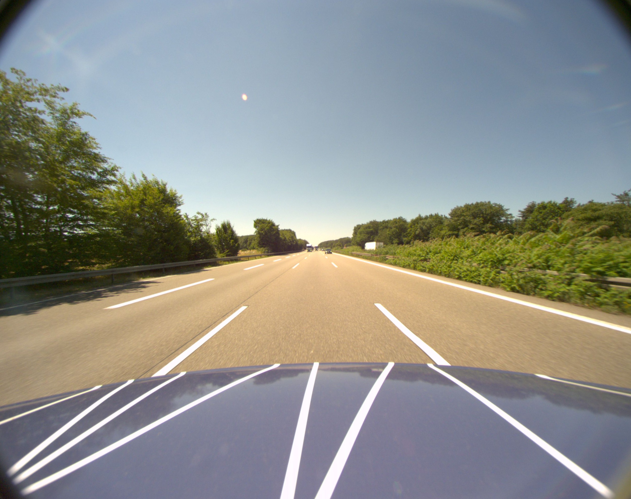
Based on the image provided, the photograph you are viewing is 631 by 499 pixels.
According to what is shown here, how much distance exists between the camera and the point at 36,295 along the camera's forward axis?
944 cm

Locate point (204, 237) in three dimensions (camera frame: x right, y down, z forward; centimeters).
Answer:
(-1178, -149, 2329)

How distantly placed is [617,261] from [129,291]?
16.0m

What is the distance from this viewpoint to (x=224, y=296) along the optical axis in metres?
8.03

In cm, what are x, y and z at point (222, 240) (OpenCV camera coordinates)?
(-1386, -175, 3271)

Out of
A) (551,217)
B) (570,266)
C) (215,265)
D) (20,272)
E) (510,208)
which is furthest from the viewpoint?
(510,208)

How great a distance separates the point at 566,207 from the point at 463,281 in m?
89.5

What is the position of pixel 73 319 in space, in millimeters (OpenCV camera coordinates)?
(-6255, 1741, 5710)

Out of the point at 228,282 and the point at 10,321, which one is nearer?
the point at 10,321

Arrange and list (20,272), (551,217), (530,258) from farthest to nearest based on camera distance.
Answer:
(551,217), (20,272), (530,258)

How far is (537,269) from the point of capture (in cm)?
658

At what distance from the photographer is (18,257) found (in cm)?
971

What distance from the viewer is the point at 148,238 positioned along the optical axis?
16.5 m

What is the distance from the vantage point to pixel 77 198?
9.50 meters

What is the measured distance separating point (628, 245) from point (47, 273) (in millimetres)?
20676

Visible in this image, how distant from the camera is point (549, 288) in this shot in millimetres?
6308

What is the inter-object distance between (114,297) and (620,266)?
15.3 m

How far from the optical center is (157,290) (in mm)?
9644

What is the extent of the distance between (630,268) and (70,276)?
1880 centimetres

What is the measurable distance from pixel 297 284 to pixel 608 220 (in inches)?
2995

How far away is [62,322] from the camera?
5516 millimetres

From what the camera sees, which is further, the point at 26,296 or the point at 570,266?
the point at 26,296

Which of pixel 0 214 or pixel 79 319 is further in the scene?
pixel 0 214
